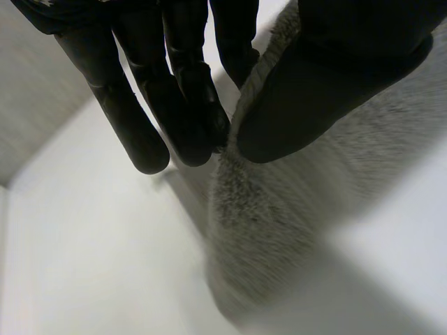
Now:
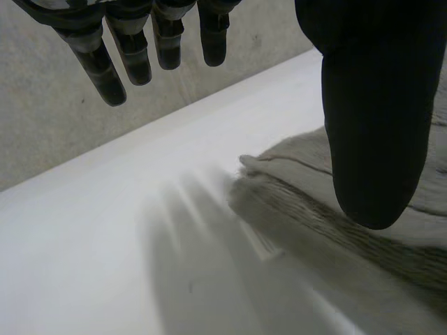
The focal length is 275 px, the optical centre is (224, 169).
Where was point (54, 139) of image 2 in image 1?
[69, 87]
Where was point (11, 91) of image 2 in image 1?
[14, 51]
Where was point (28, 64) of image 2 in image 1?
[16, 18]
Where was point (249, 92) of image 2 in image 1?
out of view
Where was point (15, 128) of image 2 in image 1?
[32, 87]
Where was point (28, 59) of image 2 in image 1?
[15, 12]
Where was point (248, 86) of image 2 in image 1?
out of view
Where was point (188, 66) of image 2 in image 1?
out of view
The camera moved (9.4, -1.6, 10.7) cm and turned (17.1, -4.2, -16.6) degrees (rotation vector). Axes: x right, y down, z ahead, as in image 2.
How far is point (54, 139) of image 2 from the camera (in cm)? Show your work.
Match in image 1: (69, 87)
Lens distortion: small
With the camera's turn undone = (69, 87) rotated by (-17.1, 4.2, 16.6) degrees = (118, 138)
Parallax in x = 118 - 54 = 64 px
Pixels from centre = 118 - 224 = -106 px
Depth = (focal length · move right - pixels from centre · move ahead) / parallax = (275 · 9.4 - (-106) · 10.7) / 64 = (2585 - (-1134.2)) / 64 = 3719.2 / 64 = 58.1 cm
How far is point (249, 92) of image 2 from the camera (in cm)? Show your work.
Match in image 1: out of view, so can't triangulate
Depth by eye ≈ 53.8 cm
